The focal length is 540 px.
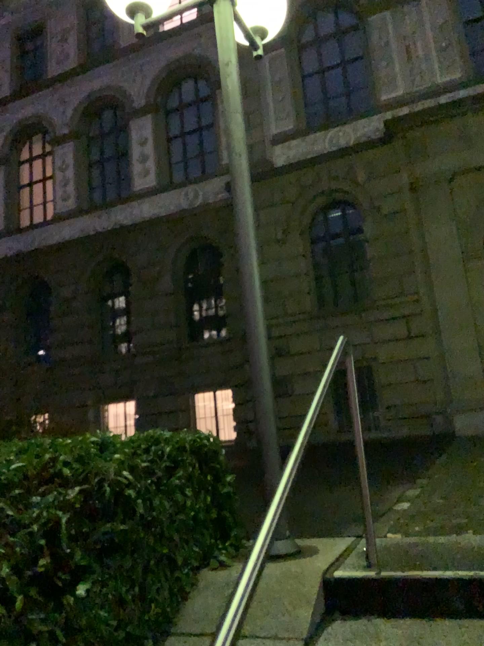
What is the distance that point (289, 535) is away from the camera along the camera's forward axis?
301 centimetres

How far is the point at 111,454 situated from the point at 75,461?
7.3 inches

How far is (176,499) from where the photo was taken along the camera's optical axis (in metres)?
2.42

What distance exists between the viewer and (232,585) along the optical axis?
229 cm

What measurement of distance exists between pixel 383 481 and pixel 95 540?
2.75 m

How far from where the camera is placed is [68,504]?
2.03m

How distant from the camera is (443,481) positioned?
3836 mm

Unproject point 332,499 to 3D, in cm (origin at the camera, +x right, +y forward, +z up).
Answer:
(65, 382, -130)

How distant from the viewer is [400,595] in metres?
2.10

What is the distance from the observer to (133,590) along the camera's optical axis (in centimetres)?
201

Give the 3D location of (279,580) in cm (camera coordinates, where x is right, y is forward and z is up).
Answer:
(16, 223, -109)

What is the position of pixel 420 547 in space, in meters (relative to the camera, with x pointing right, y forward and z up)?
(0.80, 2.40, -1.03)

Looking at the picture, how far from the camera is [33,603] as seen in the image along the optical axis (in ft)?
5.76

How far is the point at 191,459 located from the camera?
2740 millimetres
